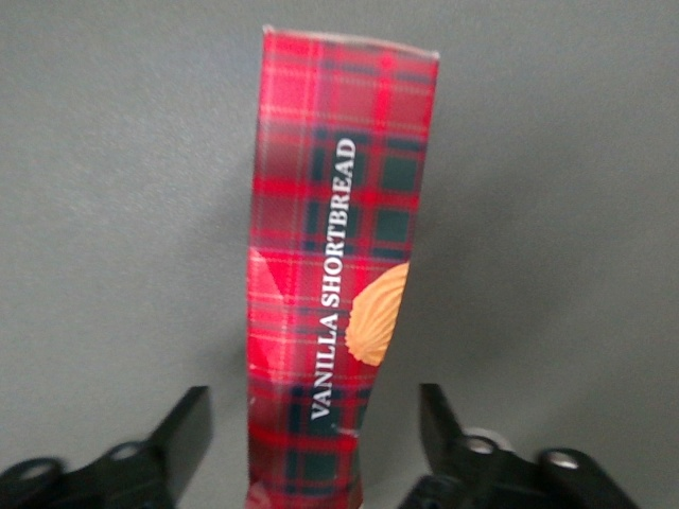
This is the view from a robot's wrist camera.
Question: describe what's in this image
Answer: A red tartan vanilla shortbread package sits against a plain grey surface, with two black gripper fingers at the bottom corners.

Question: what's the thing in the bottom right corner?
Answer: It's a black gripper finger with metal screws.

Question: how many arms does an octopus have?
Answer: Eight

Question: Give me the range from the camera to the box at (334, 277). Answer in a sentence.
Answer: It's 4.2in away.

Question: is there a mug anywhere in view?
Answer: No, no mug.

